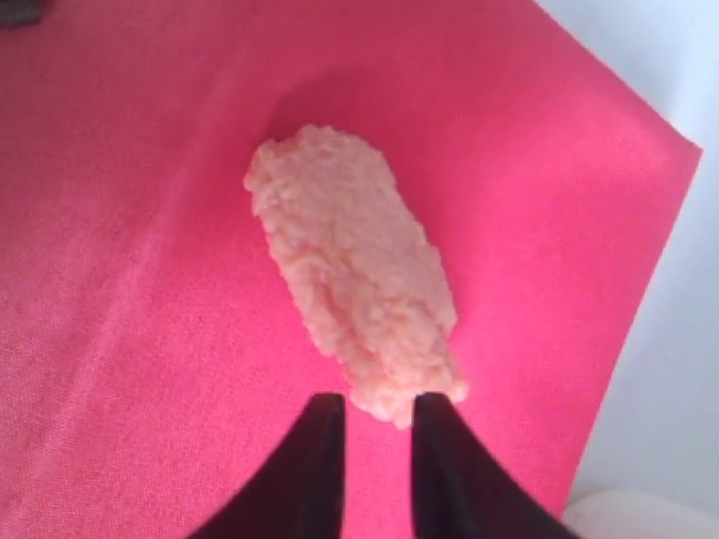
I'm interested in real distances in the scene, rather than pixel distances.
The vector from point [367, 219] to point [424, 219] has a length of 3.3 cm.
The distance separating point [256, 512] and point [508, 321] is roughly 11.2 cm.
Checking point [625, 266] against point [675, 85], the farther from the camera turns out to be point [675, 85].
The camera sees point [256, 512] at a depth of 7.9 cm.
